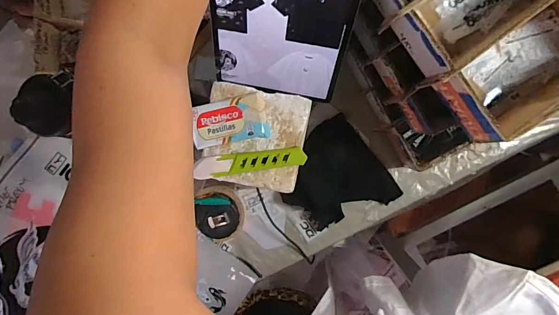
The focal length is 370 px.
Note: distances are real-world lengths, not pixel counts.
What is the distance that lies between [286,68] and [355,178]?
0.758 feet

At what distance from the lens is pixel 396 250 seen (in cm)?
123.6

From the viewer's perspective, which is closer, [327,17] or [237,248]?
[327,17]

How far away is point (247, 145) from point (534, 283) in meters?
0.404

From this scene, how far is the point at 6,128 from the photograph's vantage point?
677mm

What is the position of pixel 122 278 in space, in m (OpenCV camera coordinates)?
(-0.080, 0.062, 0.183)

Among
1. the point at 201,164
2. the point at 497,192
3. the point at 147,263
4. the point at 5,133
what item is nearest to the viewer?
the point at 147,263

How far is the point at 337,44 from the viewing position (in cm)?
43.5

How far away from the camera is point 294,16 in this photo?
1.366ft

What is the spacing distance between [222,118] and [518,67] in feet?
1.156

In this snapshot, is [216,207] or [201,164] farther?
[216,207]

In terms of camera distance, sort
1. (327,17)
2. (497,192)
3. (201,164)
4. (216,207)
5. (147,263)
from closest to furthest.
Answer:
(147,263), (327,17), (201,164), (216,207), (497,192)

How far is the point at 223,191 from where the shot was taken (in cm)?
61.7

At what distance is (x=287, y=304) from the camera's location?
729mm

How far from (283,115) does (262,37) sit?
0.110m

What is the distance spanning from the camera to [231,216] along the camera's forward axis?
23.49 inches

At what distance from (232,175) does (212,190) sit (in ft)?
0.374

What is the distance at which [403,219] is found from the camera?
4.502ft

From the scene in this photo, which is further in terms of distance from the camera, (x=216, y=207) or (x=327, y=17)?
(x=216, y=207)

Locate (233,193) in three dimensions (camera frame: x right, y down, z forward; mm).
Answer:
(-79, 62, 625)

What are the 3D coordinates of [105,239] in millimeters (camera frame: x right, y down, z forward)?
(-95, 45, 194)

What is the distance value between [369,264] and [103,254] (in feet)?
4.107

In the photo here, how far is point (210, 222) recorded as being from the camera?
1.929 ft
